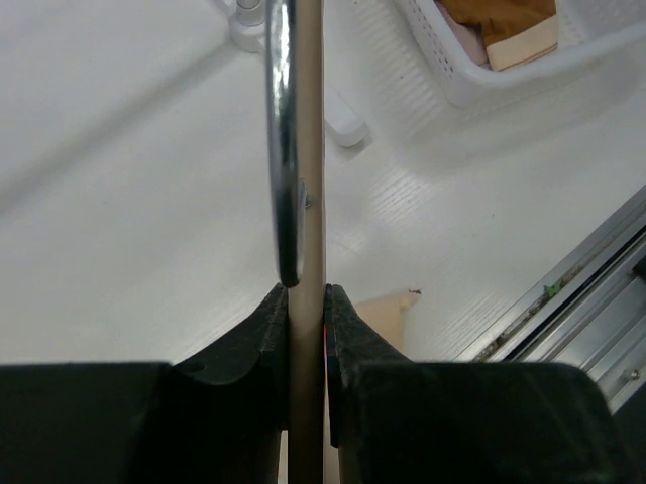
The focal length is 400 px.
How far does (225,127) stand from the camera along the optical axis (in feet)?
1.375

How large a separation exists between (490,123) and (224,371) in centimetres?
43.7

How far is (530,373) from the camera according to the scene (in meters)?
0.034

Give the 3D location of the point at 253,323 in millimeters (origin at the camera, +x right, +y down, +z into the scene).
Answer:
(-19, 20, 103)

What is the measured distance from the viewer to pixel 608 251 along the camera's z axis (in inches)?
15.79

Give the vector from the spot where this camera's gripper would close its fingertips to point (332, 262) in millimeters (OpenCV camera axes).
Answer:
(12, -1, 240)

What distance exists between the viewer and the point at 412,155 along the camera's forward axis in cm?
41.7

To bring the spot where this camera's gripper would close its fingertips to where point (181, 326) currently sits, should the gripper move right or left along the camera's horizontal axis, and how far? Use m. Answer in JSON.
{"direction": "left", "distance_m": 0.132}

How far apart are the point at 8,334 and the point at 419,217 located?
0.411 metres

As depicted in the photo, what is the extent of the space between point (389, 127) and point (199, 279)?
253 mm

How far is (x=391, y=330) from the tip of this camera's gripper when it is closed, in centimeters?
24.7

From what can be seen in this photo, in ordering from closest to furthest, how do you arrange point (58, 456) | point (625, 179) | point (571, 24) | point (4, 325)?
point (58, 456) < point (4, 325) < point (625, 179) < point (571, 24)

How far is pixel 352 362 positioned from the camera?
0.078 meters

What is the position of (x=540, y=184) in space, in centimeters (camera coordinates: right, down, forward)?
(22.7, -6.7, 41.4)

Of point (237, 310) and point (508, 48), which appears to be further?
point (508, 48)

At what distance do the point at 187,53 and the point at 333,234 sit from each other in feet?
0.865

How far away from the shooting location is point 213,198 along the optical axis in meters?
0.402

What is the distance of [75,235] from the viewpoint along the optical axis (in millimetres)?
390

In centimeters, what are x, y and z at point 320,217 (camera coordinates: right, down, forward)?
(-0.2, -0.9, 12.0)

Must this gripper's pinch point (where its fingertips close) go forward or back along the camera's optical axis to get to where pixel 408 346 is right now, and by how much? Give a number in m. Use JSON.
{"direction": "forward", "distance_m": 0.226}

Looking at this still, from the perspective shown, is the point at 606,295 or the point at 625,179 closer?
the point at 606,295

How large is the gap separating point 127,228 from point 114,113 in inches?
5.15

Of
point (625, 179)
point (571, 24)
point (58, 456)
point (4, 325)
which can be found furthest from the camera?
point (571, 24)

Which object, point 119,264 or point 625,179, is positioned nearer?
point 119,264

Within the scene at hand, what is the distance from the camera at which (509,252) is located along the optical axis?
397 millimetres

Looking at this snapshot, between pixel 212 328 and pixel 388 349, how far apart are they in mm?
317

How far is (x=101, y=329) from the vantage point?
0.371m
